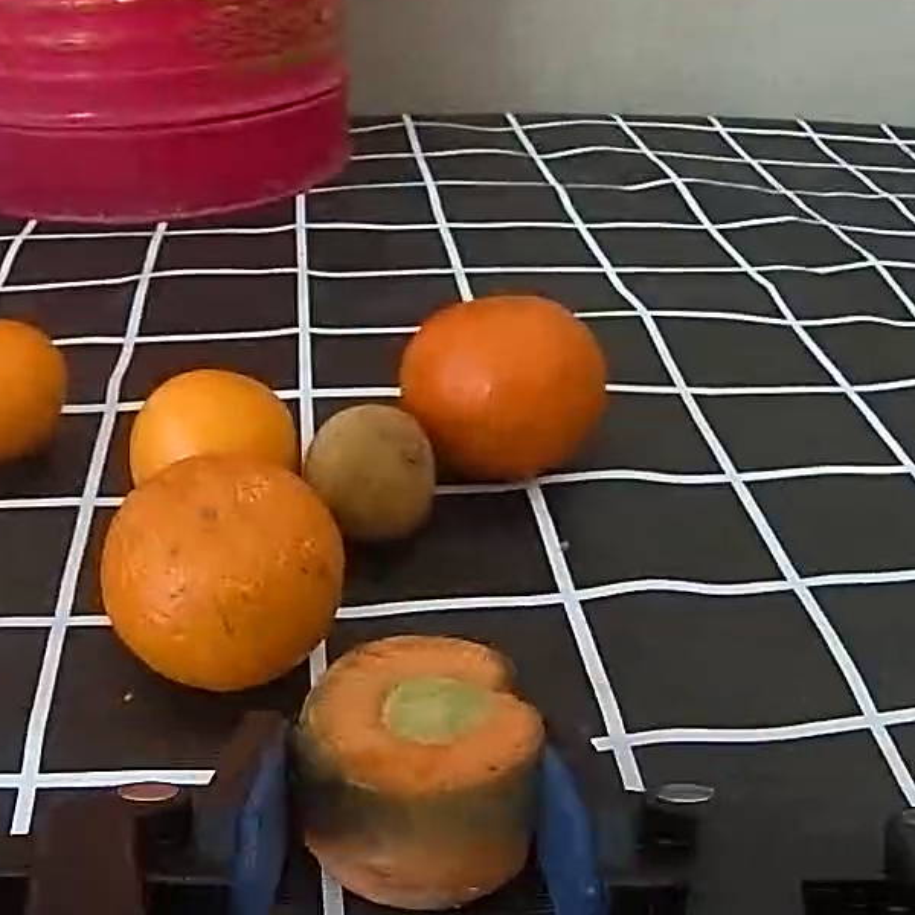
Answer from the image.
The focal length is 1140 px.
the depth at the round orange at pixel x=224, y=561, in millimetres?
167mm

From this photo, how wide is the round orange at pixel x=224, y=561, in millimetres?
38mm

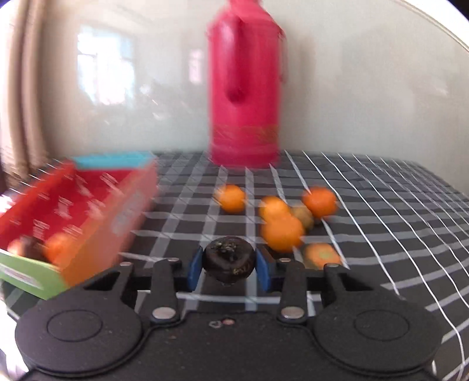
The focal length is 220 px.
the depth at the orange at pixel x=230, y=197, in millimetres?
261mm

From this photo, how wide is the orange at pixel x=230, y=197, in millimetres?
37mm

